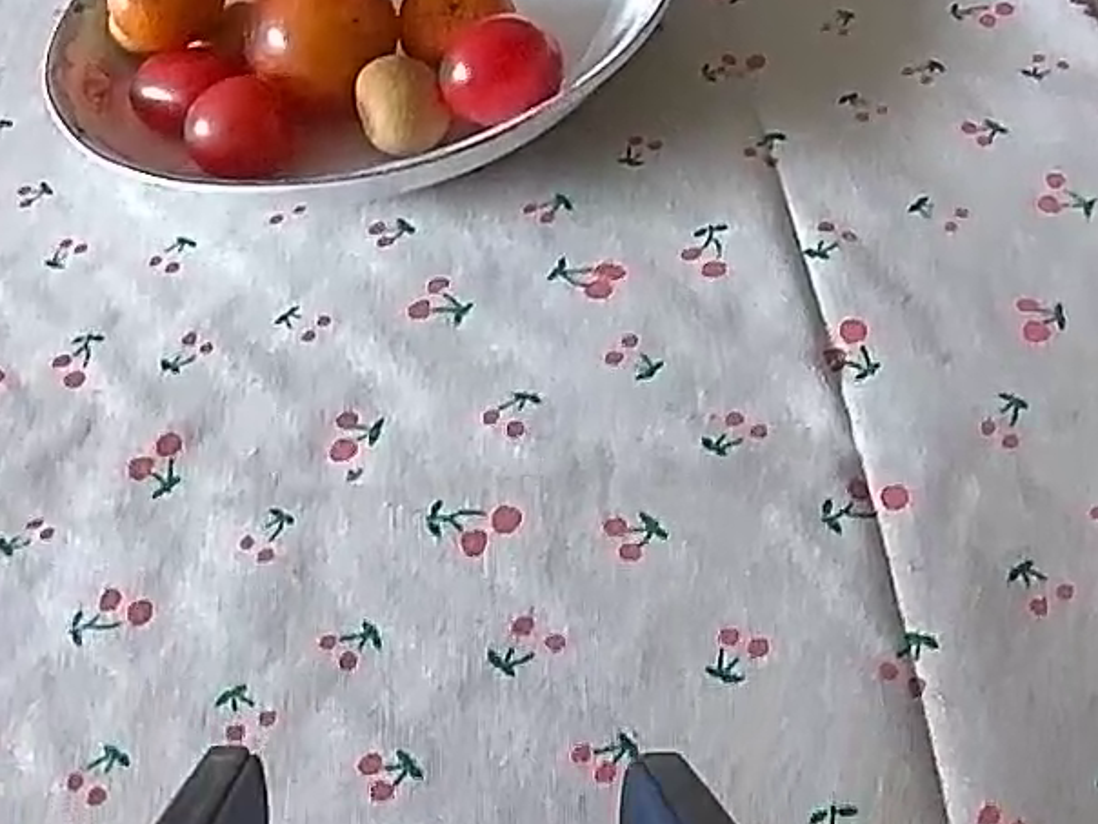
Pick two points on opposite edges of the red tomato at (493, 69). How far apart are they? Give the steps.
Physical span: about 3.1 cm
Edge pixels: (441, 95), (552, 40)
Apparent span = sqrt((552 - 441)^2 + (95 - 40)^2) = 124 px
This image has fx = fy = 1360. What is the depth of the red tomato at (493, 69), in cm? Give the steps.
Distance from the camera = focal length * physical span / apparent span = 1360 * 3.1 / 124 = 34.0 cm
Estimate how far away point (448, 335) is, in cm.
31.6
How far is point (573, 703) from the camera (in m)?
0.251
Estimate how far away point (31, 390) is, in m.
0.331
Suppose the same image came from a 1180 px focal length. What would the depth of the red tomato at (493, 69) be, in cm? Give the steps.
Distance from the camera = focal length * physical span / apparent span = 1180 * 3.1 / 124 = 29.5 cm
